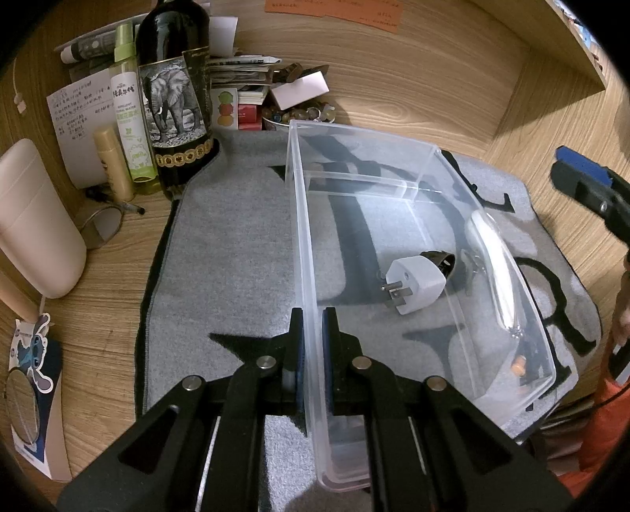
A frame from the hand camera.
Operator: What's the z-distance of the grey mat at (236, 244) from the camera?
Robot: about 20.0 cm
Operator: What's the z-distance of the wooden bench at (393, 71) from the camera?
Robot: about 30.5 cm
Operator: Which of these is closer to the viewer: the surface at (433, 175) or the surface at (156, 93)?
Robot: the surface at (156, 93)
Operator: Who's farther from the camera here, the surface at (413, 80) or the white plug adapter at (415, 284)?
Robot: the surface at (413, 80)
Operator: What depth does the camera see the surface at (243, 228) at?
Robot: about 21.2 cm
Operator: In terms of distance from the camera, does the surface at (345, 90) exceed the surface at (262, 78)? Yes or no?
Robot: yes
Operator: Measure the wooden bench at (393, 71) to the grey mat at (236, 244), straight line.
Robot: about 37.8 cm
